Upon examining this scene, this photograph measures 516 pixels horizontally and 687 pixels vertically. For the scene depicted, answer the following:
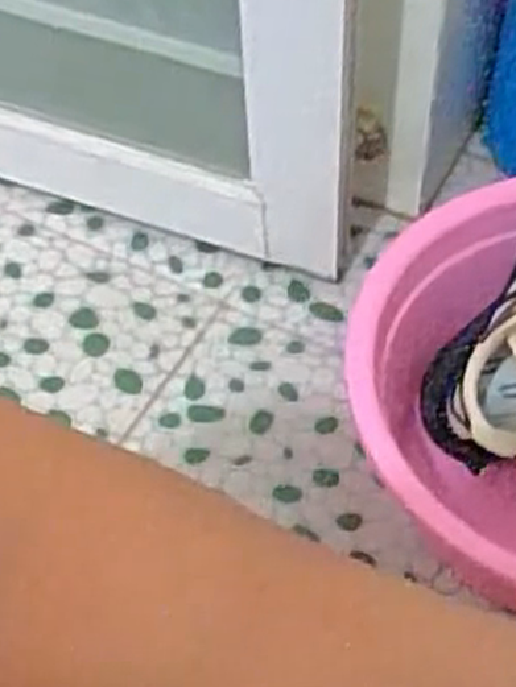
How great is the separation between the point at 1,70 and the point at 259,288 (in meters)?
0.301

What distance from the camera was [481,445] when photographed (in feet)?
2.788

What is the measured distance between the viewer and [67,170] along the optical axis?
1.089m

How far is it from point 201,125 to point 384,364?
272 millimetres

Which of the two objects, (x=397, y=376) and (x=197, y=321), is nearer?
(x=397, y=376)

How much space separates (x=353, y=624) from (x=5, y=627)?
3.27 inches

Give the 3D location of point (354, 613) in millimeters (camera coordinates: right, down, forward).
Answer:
(24, 67, 255)

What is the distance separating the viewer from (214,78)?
938mm

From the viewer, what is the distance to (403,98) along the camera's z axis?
3.391 feet

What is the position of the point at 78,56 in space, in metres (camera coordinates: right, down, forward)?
(-0.153, -0.245, 0.987)

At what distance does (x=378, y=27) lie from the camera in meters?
0.993

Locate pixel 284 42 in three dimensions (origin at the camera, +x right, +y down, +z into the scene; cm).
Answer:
(2.4, -23.5, 88.8)

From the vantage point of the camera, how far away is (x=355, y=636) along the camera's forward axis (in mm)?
252

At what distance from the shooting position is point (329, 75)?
2.950 feet

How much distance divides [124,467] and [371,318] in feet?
2.055

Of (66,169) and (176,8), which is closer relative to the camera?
(176,8)

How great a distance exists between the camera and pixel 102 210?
1106mm

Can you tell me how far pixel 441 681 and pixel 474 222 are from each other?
677 millimetres

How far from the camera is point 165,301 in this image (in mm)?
1051

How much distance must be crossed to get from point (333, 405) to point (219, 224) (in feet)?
0.724
